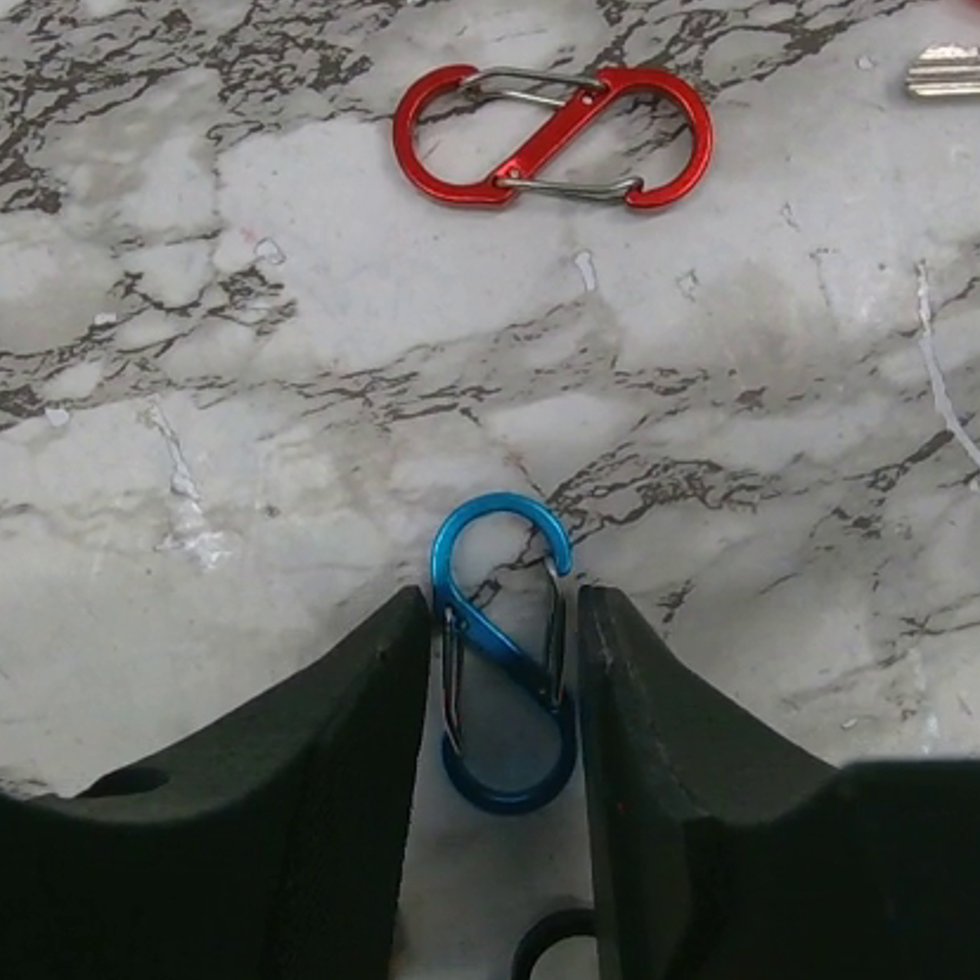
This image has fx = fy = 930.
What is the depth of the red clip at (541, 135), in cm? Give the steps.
True span ≈ 5.1 cm
Edges: (393, 134), (711, 138)
Span in pixels = √((711 − 393)² + (138 − 134)²) = 318 px
Depth = focal length × true span / span in pixels = 930 × 5.1 / 318 = 14.9 cm
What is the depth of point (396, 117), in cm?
14.7
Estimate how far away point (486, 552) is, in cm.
15.3
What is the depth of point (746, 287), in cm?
15.4
